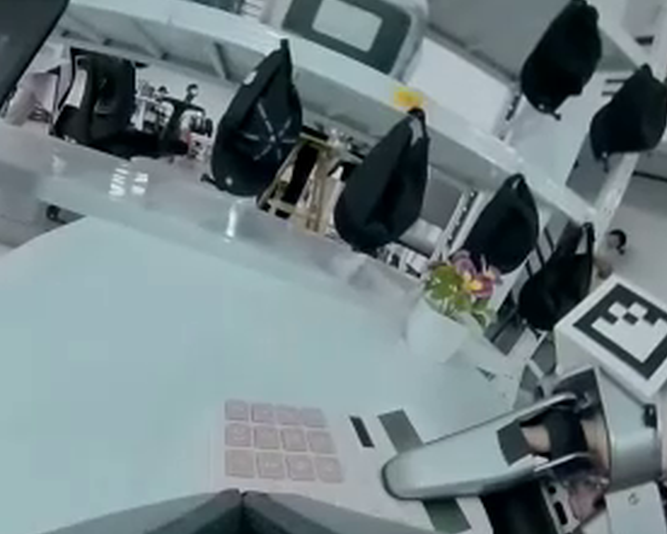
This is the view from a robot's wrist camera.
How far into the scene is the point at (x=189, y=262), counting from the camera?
approx. 458 mm
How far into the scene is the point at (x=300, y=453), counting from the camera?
approx. 197 mm
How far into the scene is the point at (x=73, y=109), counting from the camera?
approx. 1199 mm
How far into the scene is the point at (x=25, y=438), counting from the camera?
approx. 119 mm
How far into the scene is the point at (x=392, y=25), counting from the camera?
approx. 693 mm
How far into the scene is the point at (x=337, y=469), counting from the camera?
approx. 193 mm
